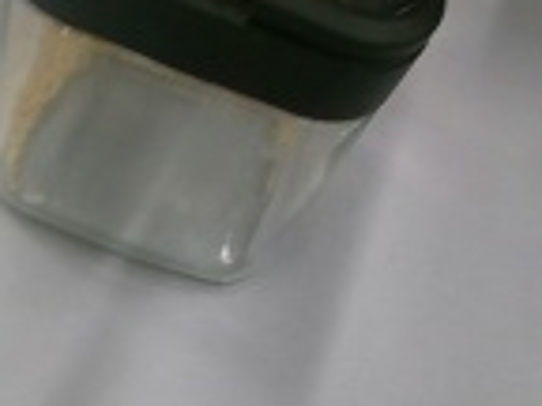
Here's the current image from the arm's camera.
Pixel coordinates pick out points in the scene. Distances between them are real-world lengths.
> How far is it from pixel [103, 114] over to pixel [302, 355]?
0.078 meters
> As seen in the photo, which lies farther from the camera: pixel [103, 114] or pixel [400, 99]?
pixel [400, 99]
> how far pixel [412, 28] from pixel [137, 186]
0.064 meters
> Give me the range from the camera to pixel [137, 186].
0.167 meters
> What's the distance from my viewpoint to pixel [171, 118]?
0.146 meters
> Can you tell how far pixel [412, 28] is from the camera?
0.136 meters
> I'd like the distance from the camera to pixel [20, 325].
0.173 meters
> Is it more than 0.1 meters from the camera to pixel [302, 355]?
yes
